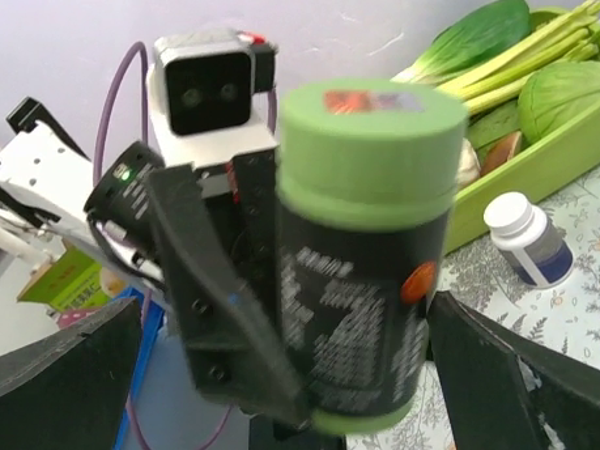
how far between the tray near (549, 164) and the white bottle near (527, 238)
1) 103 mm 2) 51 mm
1

